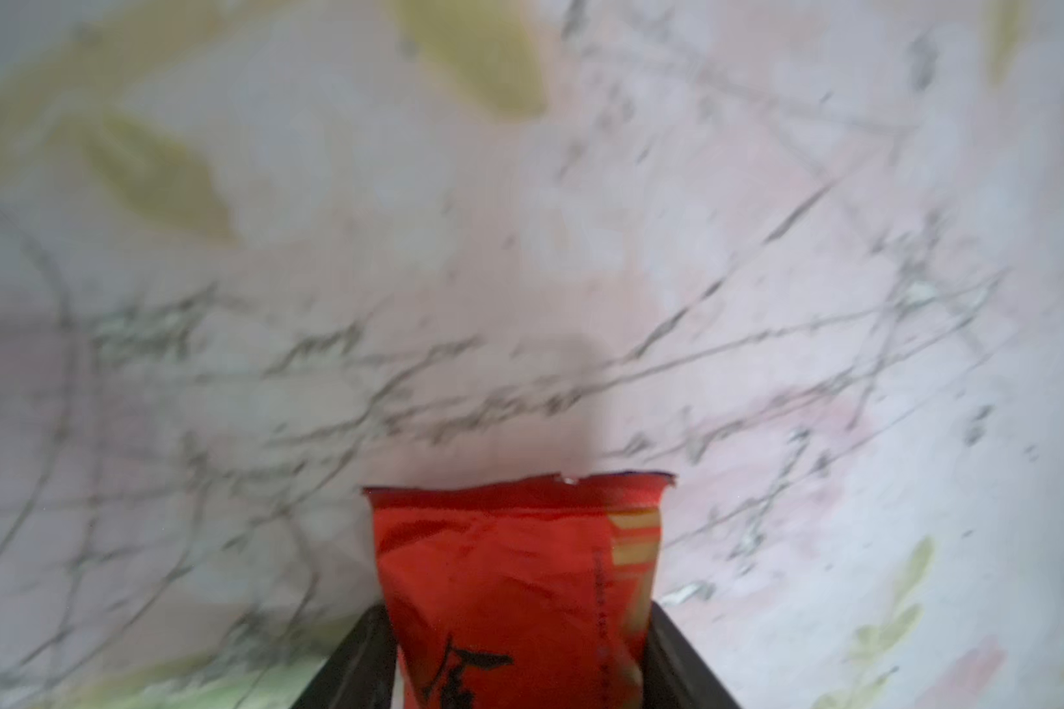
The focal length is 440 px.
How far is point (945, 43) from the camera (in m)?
0.092
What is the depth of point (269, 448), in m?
0.077
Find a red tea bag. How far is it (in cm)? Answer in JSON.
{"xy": [516, 567], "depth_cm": 7.9}
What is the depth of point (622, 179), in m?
0.081
